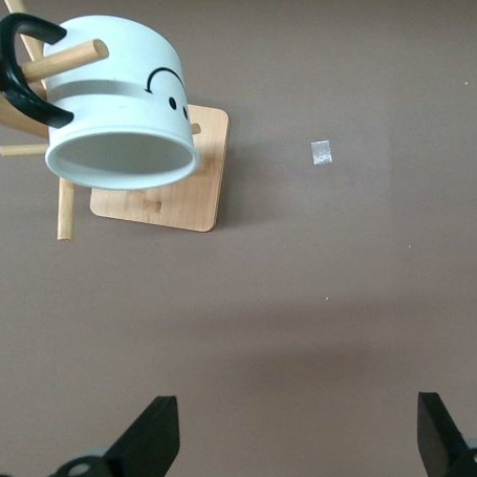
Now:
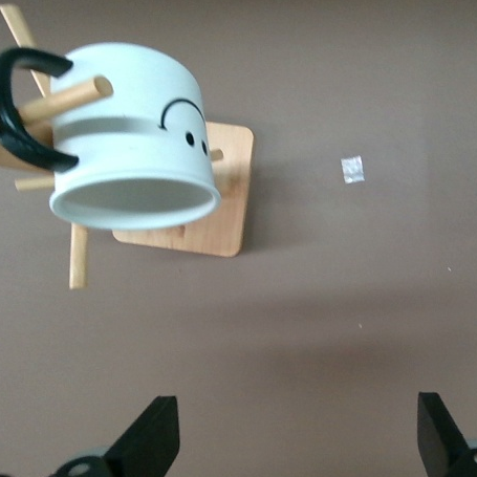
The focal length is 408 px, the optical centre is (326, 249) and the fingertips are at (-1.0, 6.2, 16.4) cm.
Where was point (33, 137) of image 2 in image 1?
[34, 92]
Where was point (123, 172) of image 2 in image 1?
[114, 127]
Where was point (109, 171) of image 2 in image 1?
[102, 126]
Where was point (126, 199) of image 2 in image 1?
[114, 158]
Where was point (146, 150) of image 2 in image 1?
[134, 109]
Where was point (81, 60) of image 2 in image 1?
[74, 28]
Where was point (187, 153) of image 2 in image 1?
[170, 115]
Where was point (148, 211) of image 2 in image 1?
[132, 172]
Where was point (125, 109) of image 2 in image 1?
[115, 73]
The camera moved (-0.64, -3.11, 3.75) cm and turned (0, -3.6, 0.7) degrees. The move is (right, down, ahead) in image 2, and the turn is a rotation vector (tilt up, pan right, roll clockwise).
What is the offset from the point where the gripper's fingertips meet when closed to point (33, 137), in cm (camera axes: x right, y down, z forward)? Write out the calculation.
In image 1: (34, 92)
Lens distortion: small
Corrected for the turn = (34, 92) rotated by (0, 3.6, -0.7) degrees = (69, 102)
Disparity in x = 69 - 33 = 36 px
Pixels from centre = 69 - 326 = -257 px
Depth = (focal length · move right - pixels from centre · move ahead) / disparity = (408 · (-0.64) - (-257) · 3.75) / 36 = (-261.12 - (-963.75)) / 36 = 702.63 / 36 = 19.5 cm
Right of the camera ≈ -14.2 cm
Down from the camera ≈ -5.4 cm
Offset = (right, down, depth) - fingertips = (-14.2, -5.4, 19.5) - (-1.0, 6.2, 16.4) = (-13.2, -11.6, 3.1) cm
Between the fingers? no
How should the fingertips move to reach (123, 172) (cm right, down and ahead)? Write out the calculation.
In image 1: (114, 127)
Lens distortion: small
Corrected for the turn = (114, 127) rotated by (0, 3.6, -0.7) degrees = (144, 133)
Disparity in y = 133 - 172 = -39 px
Pixels from centre = 133 - 249 = -116 px
Depth = (focal length · move down - pixels from centre · move ahead) / disparity = (408 · (-3.11) - (-116) · 3.75) / (-39) = (-1268.88 - (-435)) / (-39) = -833.88 / (-39) = 21.4 cm
Right of the camera ≈ -10.8 cm
Down from the camera ≈ -4.1 cm
Offset = (right, down, depth) - fingertips = (-10.8, -4.1, 21.4) - (-1.0, 6.2, 16.4) = (-9.8, -10.3, 5.0) cm
Between the fingers? no
